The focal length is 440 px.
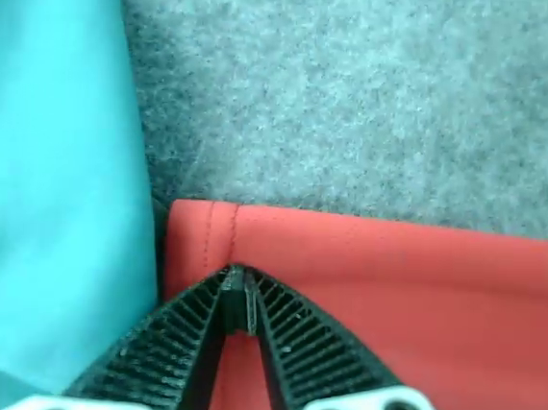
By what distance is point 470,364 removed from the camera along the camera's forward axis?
0.122 metres

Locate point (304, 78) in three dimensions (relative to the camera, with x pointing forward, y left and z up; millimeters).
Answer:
(124, -9, 36)

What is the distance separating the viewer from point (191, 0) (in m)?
0.124

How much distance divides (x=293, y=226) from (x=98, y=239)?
0.164 feet

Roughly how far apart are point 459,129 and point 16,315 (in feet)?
0.389

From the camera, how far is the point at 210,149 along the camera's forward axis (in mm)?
124

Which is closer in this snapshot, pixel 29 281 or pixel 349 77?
pixel 29 281

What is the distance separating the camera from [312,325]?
0.101 metres

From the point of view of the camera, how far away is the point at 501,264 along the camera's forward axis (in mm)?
118

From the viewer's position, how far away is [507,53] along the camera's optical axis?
0.123 metres

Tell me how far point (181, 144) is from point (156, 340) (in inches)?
2.17

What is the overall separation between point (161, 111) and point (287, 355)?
7.5 cm

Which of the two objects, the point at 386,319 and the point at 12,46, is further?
the point at 386,319

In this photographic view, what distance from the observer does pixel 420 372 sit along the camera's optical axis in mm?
122

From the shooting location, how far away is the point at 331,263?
0.119 metres

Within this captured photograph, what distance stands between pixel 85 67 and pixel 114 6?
0.61 inches

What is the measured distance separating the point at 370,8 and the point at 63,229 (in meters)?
0.099

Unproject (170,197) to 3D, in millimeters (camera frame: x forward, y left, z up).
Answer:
(124, 30, 2)

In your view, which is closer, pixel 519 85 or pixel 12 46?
pixel 12 46

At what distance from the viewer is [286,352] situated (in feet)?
0.300

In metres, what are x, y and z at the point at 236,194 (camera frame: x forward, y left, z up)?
(0.125, 0.011, 0.003)
